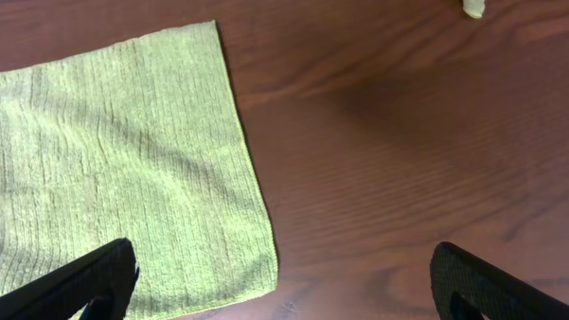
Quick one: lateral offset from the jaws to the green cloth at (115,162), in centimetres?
Left 17.4 centimetres
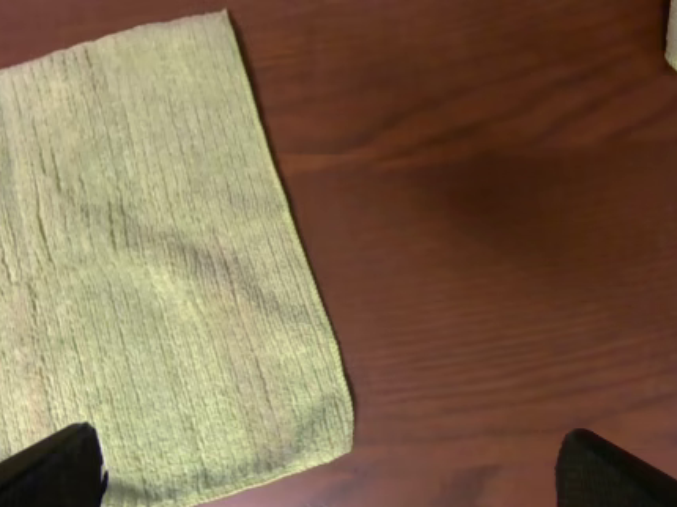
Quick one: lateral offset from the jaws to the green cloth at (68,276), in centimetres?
Left 16.0 centimetres
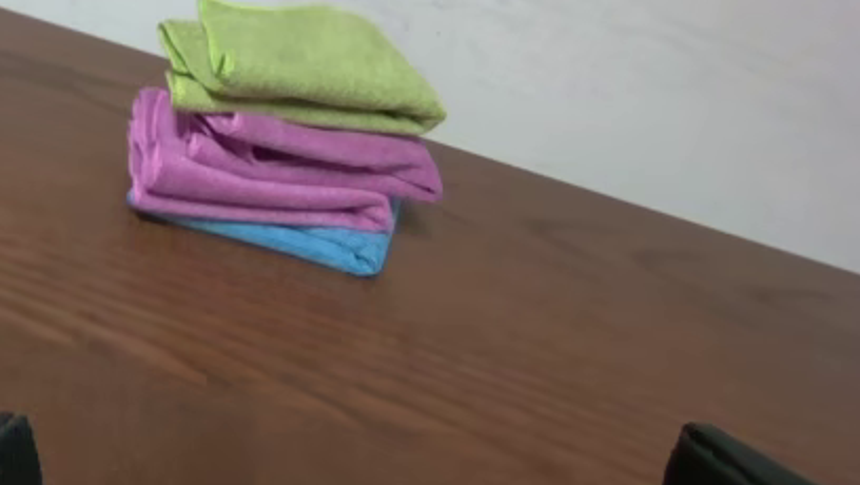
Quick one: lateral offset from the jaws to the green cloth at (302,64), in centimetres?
Left 2.5 centimetres
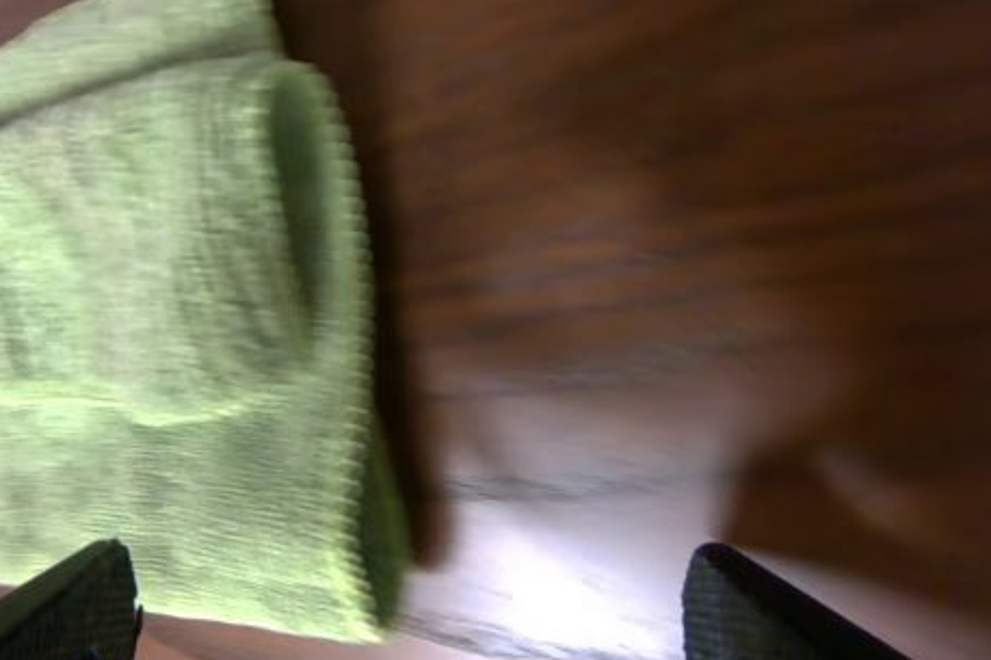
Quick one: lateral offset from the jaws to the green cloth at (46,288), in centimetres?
Left 7.6 centimetres
